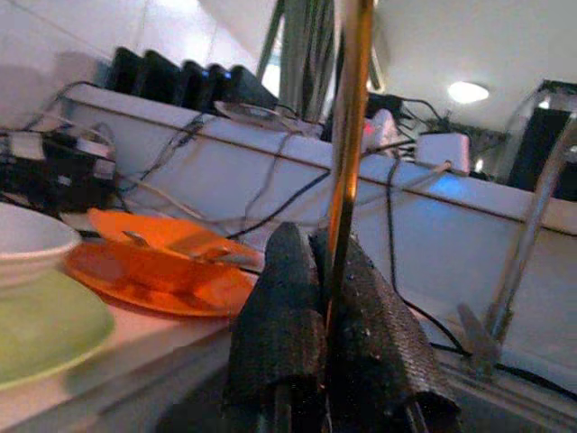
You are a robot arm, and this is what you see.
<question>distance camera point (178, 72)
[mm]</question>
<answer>The estimated depth of point (178, 72) from the camera is 729 mm.</answer>
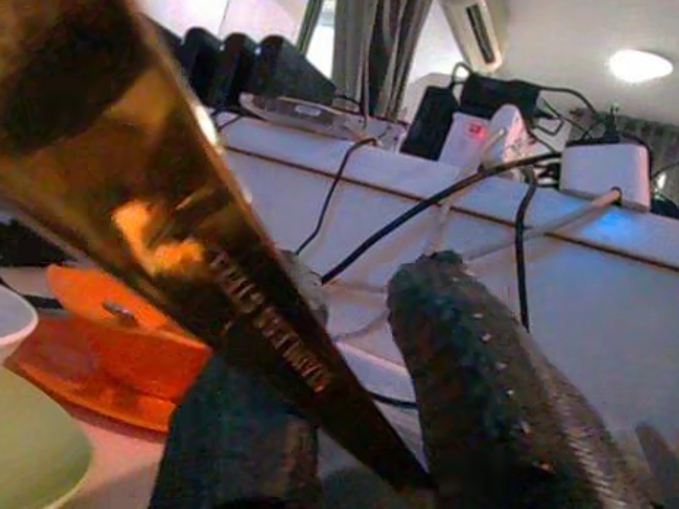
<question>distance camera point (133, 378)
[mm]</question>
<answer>The estimated depth of point (133, 378) from the camera is 377 mm.</answer>
